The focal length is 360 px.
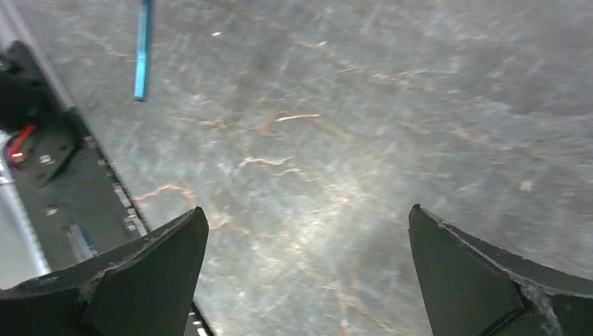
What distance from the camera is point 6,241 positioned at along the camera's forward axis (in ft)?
1.293

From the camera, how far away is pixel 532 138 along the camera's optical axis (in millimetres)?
199

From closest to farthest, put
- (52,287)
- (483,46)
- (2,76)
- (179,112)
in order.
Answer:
(52,287) < (483,46) < (179,112) < (2,76)

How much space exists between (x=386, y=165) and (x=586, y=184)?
0.360 ft

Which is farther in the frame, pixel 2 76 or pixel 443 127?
pixel 2 76

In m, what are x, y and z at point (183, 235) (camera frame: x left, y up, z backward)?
(0.038, -0.023, -0.122)

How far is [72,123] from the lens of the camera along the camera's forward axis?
0.382 metres

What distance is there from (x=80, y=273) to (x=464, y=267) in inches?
3.76

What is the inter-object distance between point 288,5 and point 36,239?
1.108ft

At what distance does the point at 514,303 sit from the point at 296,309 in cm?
19.1

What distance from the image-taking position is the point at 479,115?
0.700ft

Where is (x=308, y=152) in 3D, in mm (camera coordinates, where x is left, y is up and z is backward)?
(-9, 11, -259)

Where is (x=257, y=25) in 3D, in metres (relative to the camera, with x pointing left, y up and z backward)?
(0.033, 0.119, -0.301)

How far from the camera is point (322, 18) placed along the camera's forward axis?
0.900 feet

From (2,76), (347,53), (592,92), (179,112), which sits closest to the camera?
(592,92)

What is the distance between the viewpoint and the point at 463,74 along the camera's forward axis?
0.222 m

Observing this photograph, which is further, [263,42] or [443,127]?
[263,42]

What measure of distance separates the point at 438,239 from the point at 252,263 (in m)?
0.175

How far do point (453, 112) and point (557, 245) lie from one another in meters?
0.095

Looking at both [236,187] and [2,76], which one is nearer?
[236,187]

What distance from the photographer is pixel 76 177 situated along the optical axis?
0.361m

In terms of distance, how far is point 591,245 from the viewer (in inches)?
7.01

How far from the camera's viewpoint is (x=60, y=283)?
0.074 meters
